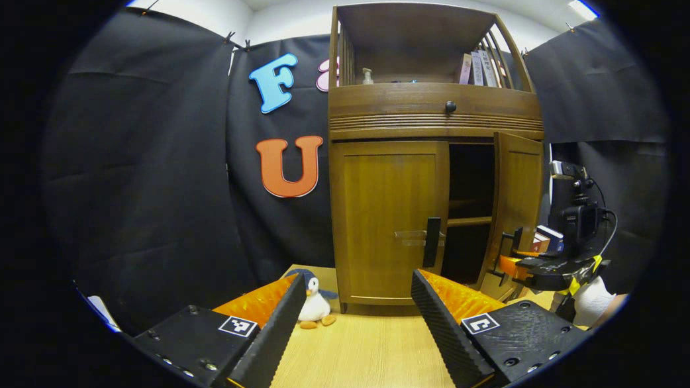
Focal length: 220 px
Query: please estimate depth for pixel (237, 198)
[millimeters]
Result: 957 mm
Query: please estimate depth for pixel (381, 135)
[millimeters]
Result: 441 mm
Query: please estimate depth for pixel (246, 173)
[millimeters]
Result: 919 mm
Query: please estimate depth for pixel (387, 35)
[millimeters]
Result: 592 mm
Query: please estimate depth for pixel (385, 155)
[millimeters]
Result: 453 mm
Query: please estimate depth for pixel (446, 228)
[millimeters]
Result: 456 mm
